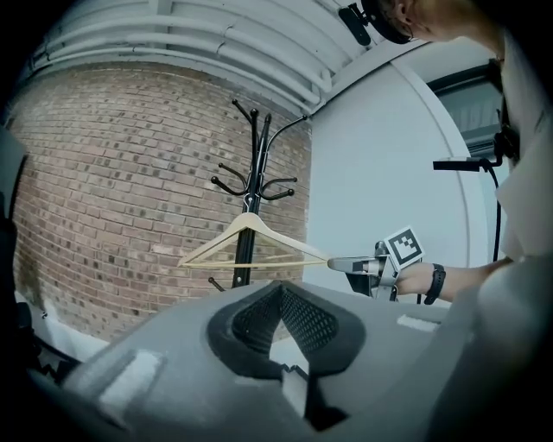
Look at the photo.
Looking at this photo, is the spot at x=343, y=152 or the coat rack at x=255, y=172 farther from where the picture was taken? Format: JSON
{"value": "spot at x=343, y=152"}
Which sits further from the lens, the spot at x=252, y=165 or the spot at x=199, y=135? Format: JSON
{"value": "spot at x=199, y=135"}
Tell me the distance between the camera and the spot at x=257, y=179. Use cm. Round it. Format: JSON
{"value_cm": 40}
